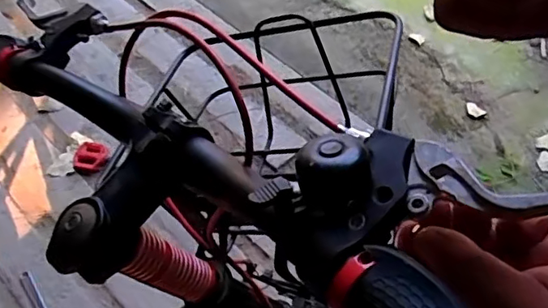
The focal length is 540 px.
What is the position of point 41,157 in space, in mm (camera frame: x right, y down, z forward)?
(-572, 11, 1387)

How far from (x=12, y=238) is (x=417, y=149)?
122.6 centimetres

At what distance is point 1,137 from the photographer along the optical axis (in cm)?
146.6

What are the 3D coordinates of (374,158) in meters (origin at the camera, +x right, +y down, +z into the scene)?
(0.048, 0.002, 0.253)

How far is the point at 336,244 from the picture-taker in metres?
0.23

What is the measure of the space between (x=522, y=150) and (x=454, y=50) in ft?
1.14

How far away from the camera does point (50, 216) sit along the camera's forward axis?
4.220ft

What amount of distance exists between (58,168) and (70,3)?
69.0cm

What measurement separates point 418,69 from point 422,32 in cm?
13.6

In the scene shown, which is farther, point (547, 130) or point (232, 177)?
point (547, 130)

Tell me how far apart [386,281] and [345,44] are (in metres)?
1.45

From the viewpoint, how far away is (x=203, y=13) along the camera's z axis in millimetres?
1818

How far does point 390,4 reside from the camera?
167.6 cm

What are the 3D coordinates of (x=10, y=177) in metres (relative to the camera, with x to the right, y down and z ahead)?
(-0.647, 0.061, 1.380)

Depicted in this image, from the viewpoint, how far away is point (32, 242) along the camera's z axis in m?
1.24

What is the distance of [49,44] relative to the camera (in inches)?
16.45

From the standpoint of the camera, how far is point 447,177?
23.6 centimetres

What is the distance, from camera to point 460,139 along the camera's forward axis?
56.69 inches

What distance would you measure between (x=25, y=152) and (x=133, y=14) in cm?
62.7
